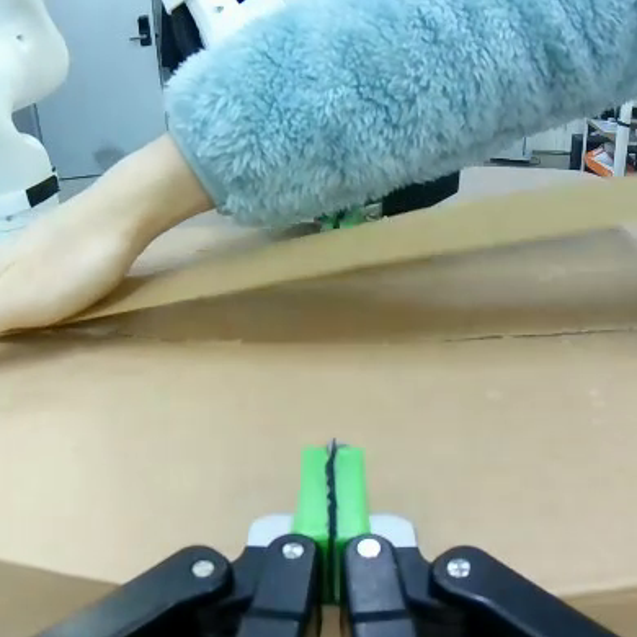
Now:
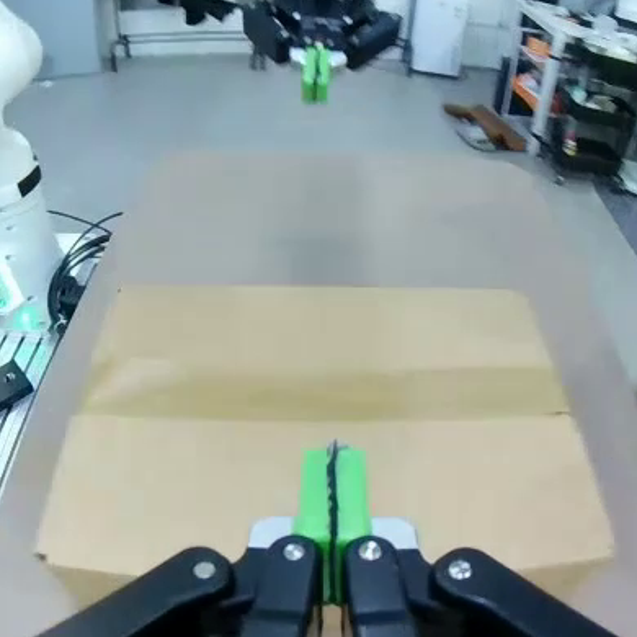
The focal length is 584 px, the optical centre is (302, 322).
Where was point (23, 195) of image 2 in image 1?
[33, 204]
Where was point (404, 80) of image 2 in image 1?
hidden
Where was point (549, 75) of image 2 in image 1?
[620, 144]
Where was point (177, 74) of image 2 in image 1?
hidden
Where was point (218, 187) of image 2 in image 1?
hidden
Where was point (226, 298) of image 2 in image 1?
[208, 236]
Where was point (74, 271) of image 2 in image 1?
hidden
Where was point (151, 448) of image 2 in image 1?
[47, 382]
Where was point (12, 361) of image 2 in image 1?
hidden
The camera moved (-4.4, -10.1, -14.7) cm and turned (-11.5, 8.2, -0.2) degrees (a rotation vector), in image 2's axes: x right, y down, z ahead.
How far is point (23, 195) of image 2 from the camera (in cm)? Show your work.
Same point in image 1: (33, 204)
Lens distortion: too large to triangulate
Estimated depth ≈ 71.7 cm
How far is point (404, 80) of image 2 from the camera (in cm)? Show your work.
Same point in image 1: hidden, so can't triangulate
Estimated depth ≈ 350.6 cm
